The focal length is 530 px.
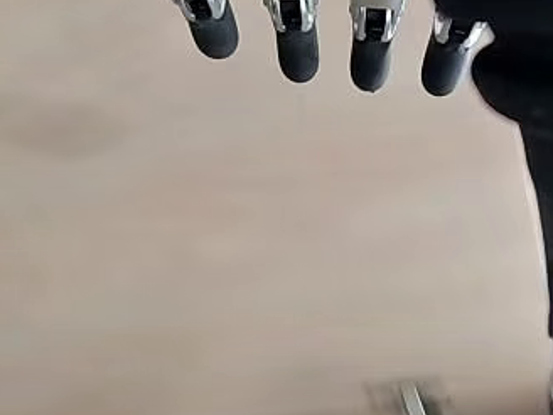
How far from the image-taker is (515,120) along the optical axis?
59 mm

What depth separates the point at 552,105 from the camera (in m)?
0.053

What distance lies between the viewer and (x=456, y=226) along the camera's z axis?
25.1cm

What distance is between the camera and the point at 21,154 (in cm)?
26.0

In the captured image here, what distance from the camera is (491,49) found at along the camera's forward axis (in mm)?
59

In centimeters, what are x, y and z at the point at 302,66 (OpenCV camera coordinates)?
(0.9, -4.8, 17.8)

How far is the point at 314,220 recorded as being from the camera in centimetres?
26.2

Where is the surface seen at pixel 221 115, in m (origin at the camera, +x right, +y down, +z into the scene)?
(-0.023, -0.040, 0.229)

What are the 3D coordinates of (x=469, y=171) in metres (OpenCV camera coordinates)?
(0.087, -0.017, 0.228)

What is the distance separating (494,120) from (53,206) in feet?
0.712

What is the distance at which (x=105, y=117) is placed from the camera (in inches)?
9.39

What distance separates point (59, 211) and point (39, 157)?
3.4 cm

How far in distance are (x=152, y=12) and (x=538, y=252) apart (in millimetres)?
210

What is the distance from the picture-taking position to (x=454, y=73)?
0.151m

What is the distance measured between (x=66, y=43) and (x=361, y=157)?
0.128m

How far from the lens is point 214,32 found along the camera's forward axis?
0.154m
